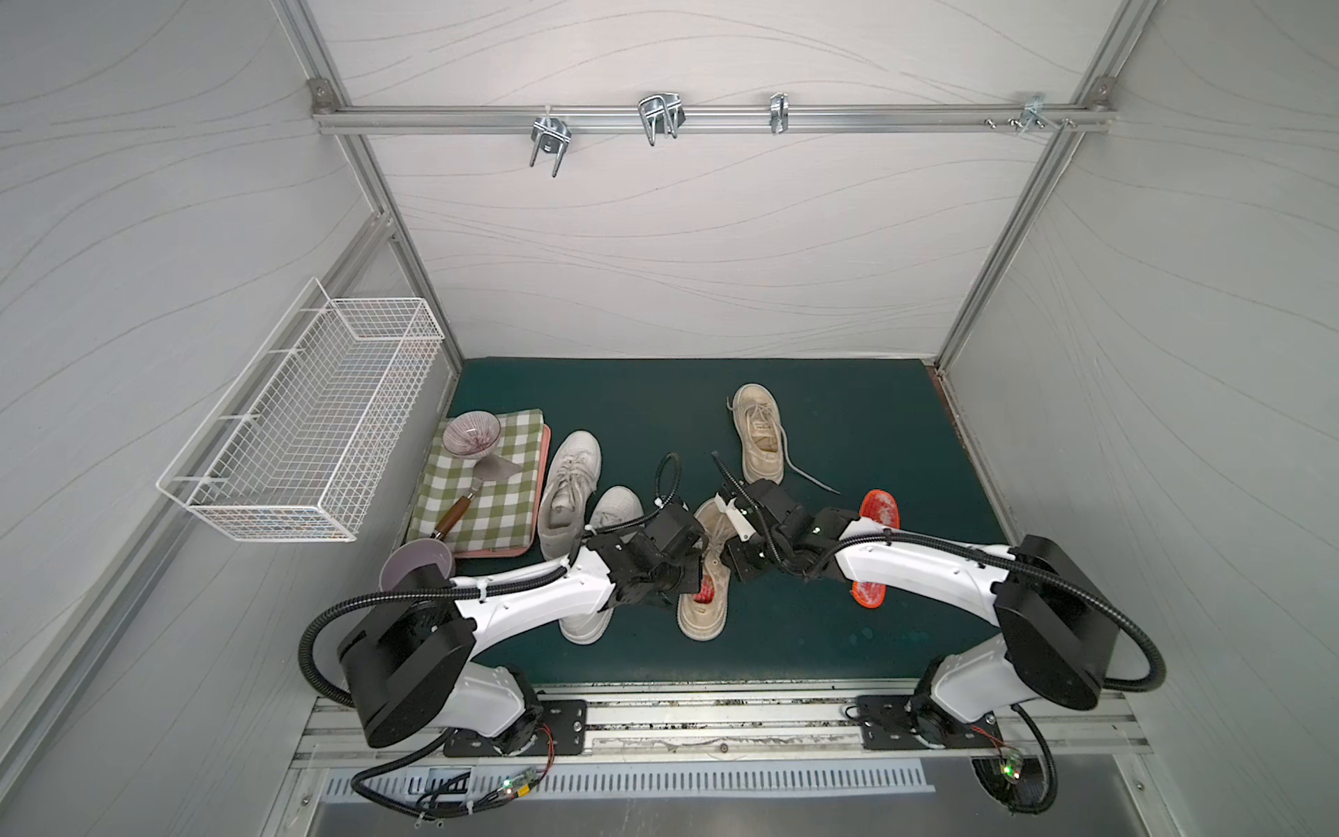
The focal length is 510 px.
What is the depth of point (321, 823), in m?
0.694
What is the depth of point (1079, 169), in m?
0.858
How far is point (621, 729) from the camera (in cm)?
76.4
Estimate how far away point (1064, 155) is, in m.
0.865
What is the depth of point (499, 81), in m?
0.802
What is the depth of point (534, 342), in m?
1.231
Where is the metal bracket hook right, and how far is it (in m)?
(1033, 110), 0.775 m
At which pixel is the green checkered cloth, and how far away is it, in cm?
(503, 513), 97.6 cm
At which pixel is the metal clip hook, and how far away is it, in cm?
(779, 118), 79.0 cm
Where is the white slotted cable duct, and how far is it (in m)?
(421, 787), 0.713 m
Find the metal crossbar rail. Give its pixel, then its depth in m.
(326, 118), 0.780 m
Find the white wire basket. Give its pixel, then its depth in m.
(293, 450), 0.688 m
